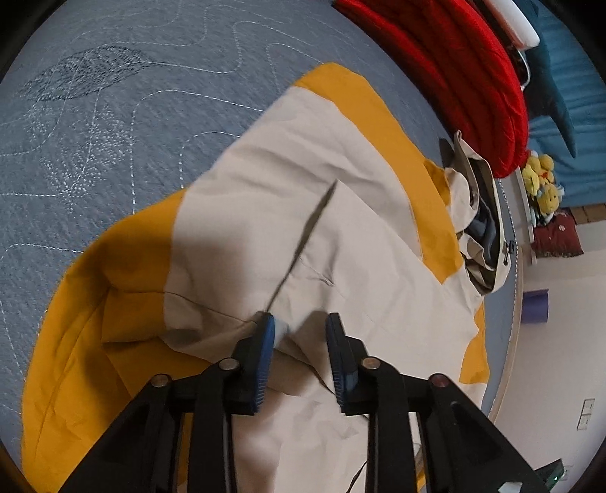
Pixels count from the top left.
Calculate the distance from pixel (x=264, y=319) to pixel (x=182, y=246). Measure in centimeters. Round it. 5 cm
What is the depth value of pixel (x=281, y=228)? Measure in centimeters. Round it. 14 cm
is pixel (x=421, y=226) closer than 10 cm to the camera No
